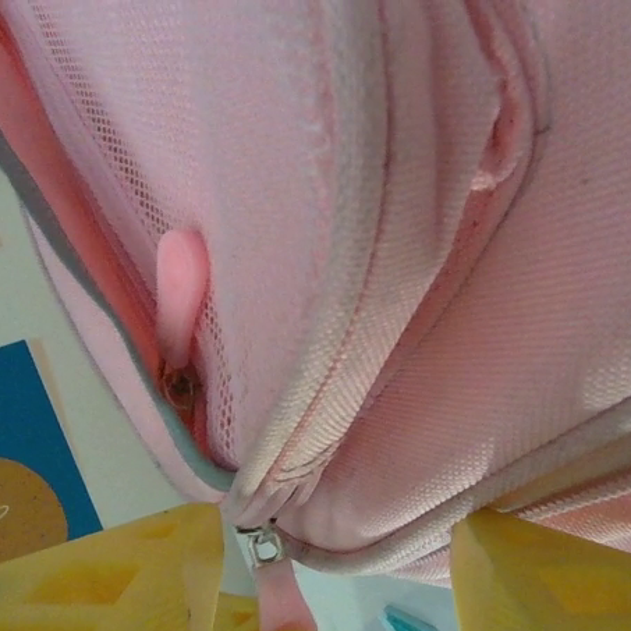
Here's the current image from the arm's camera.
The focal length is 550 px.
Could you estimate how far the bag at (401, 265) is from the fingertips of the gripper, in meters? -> 0.048 m away.
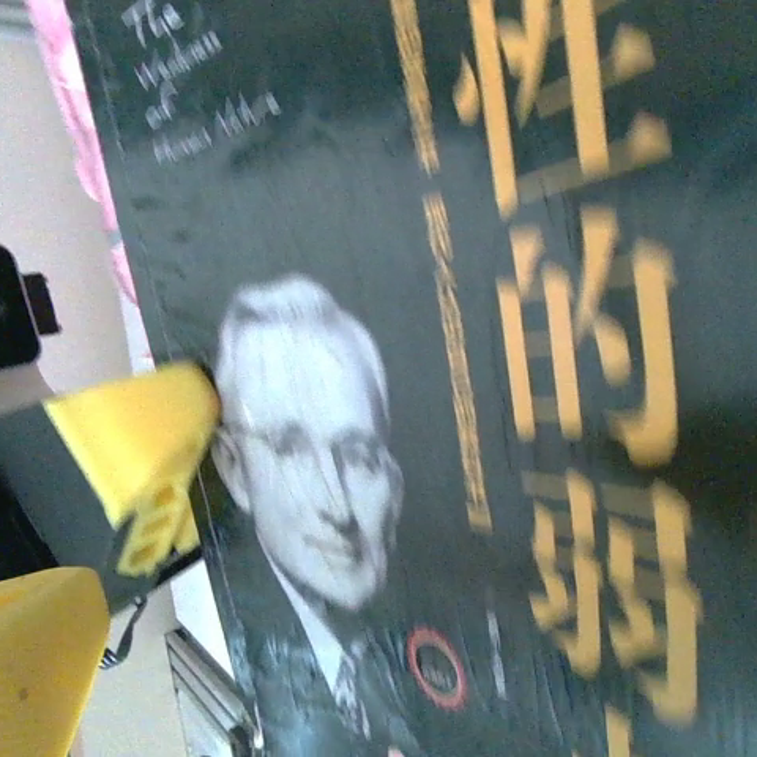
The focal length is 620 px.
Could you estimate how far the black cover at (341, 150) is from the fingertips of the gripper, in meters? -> 0.074 m away.
